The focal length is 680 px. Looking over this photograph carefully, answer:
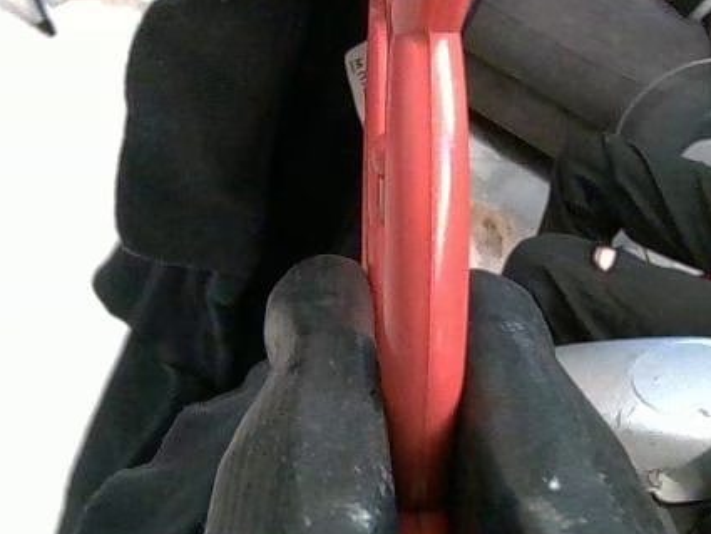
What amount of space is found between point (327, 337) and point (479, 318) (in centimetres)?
1.7

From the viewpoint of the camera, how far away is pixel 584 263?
0.759 meters

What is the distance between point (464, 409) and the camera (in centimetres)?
6.7

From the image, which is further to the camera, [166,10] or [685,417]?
[685,417]

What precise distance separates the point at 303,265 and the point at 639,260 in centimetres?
76.0

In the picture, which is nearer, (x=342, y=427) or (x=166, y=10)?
(x=342, y=427)

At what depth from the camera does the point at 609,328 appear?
2.434ft

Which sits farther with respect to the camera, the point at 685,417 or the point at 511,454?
the point at 685,417

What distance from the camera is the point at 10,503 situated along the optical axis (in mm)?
796

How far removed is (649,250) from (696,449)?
68.7cm

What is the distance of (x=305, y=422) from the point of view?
61 millimetres

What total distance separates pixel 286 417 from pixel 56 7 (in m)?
1.599

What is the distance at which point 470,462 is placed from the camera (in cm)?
6.3

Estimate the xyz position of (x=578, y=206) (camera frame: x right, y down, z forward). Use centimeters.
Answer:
(32.4, -8.7, 98.7)

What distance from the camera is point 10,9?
4.463 feet

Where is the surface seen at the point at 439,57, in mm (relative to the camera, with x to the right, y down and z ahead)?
(8, -21, 67)

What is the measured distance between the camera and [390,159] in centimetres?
6.8
